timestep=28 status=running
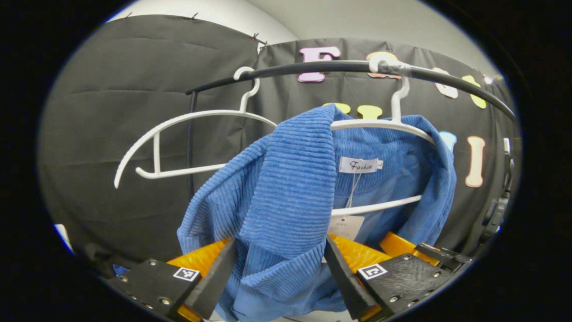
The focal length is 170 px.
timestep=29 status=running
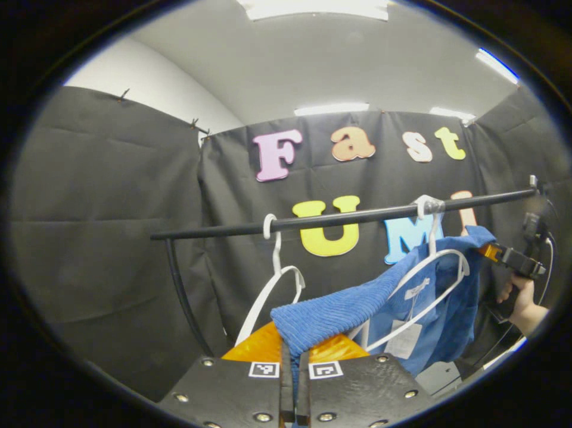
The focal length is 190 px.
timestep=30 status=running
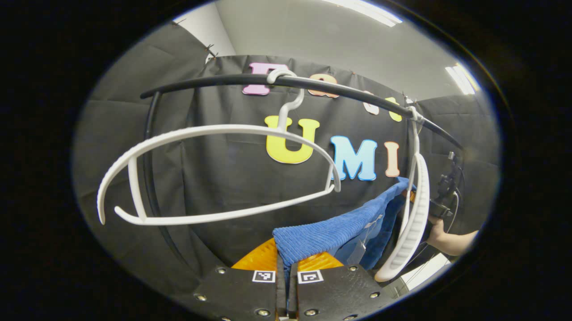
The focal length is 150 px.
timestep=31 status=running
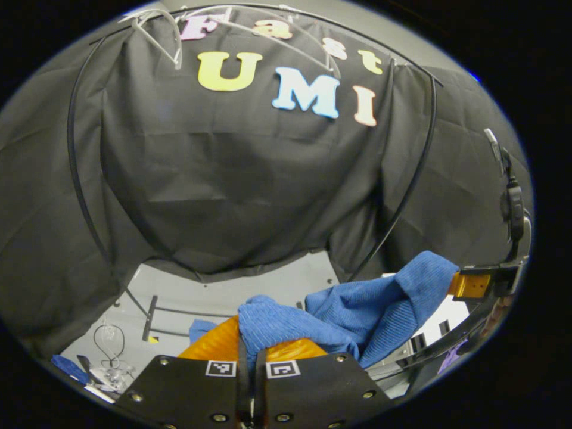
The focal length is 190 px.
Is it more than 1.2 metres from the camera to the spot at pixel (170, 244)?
nope
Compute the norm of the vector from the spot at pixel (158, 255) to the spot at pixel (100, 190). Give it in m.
approximately 0.604 metres
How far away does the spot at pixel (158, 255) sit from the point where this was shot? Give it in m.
approximately 0.963 metres
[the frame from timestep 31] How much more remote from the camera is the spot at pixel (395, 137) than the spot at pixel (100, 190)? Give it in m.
approximately 0.442 metres
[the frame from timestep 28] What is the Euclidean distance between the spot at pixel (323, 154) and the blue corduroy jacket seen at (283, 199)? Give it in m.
approximately 0.042 metres
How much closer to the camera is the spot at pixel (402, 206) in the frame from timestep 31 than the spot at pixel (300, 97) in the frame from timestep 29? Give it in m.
1.659 metres
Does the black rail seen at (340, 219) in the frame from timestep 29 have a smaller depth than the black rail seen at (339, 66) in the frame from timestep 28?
nope
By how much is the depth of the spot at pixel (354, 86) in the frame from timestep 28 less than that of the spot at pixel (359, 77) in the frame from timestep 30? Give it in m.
0.124 metres
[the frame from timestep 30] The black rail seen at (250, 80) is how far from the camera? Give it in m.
approximately 0.148 metres
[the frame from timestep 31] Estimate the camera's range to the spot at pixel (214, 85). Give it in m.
approximately 0.671 metres
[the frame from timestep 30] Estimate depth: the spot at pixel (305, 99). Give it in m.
approximately 0.855 metres
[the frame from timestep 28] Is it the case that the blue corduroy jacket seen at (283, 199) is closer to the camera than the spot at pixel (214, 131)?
yep
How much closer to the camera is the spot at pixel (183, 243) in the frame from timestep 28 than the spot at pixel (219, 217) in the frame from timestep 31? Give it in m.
0.825 metres
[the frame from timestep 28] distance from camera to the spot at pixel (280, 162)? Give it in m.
approximately 0.110 metres
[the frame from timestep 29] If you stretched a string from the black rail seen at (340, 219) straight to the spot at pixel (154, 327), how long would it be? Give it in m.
approximately 0.824 metres
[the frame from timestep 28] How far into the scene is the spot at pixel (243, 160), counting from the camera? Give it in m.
approximately 0.122 metres
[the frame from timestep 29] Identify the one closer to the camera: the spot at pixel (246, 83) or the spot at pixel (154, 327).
the spot at pixel (154, 327)
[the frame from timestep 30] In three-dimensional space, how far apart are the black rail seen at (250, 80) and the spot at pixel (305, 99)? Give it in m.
approximately 0.813 metres
